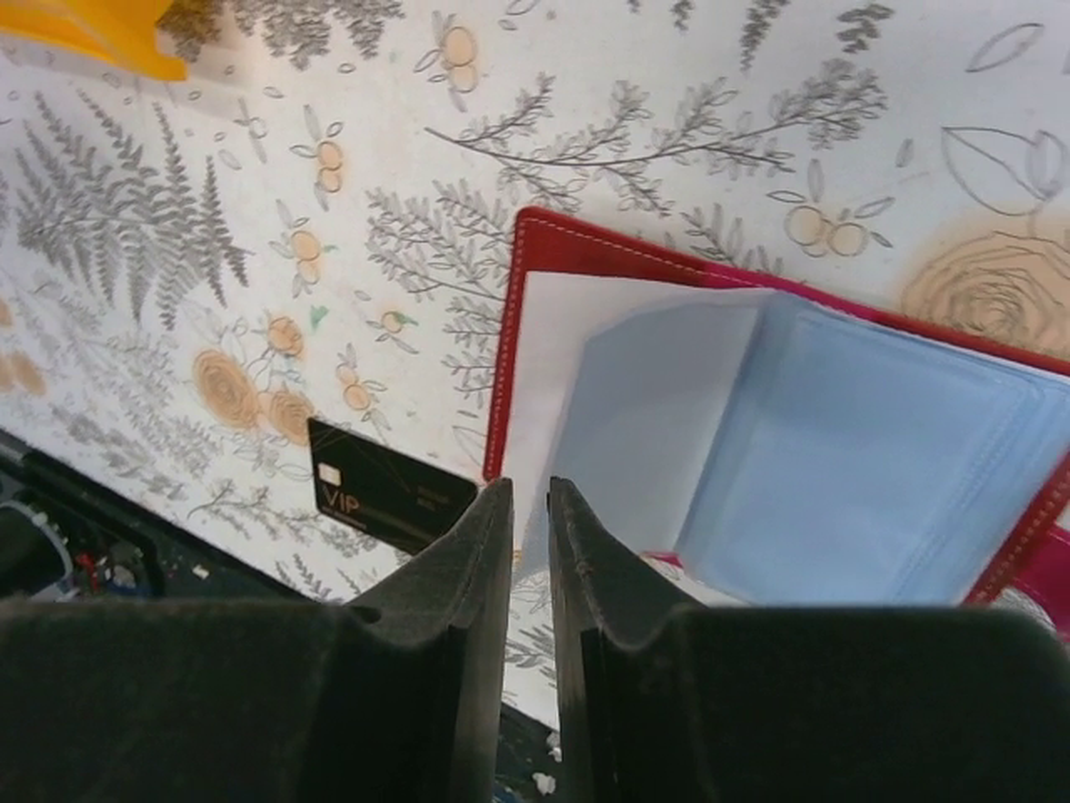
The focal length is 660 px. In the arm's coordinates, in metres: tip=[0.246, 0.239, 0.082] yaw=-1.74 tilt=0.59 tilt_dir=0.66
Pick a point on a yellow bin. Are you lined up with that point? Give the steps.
Yellow bin: at (112, 32)
Going straight down, the gripper lands at: (629, 381)
Offset right in the picture ≈ -0.140 m
Offset up in the picture ≈ 0.095 m
Picture right, in the arm's axes = (cos(yaw), sin(yaw)) = (cos(-1.74), sin(-1.74)) = (-0.168, -0.986)
Picture up, in the arm's axes = (-sin(yaw), cos(yaw)) = (0.986, -0.168)
Move = offset right · picture right + offset up · picture up = -0.140 · (-0.168, -0.986) + 0.095 · (0.986, -0.168) = (0.117, 0.122) m
Goal = tip + move = (0.246, 0.239) + (0.117, 0.122) = (0.363, 0.361) m
Length of the move = √(0.117² + 0.122²) = 0.169 m
Lined up (within 0.02 m)? 0.169 ≥ 0.02, so no
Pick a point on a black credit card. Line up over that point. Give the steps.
Black credit card: at (373, 489)
Going straight down, the gripper lands at: (629, 381)
Offset right in the picture ≈ -0.111 m
Offset up in the picture ≈ -0.075 m
Picture right, in the arm's axes = (cos(yaw), sin(yaw)) = (cos(-1.74), sin(-1.74)) = (-0.168, -0.986)
Picture up, in the arm's axes = (-sin(yaw), cos(yaw)) = (0.986, -0.168)
Move = offset right · picture right + offset up · picture up = -0.111 · (-0.168, -0.986) + (-0.075) · (0.986, -0.168) = (-0.055, 0.122) m
Goal = tip + move = (0.246, 0.239) + (-0.055, 0.122) = (0.191, 0.361) m
Length of the move = √((-0.055)² + 0.122²) = 0.134 m
Lined up before moving (within 0.02 m)? 0.134 ≥ 0.02, so no
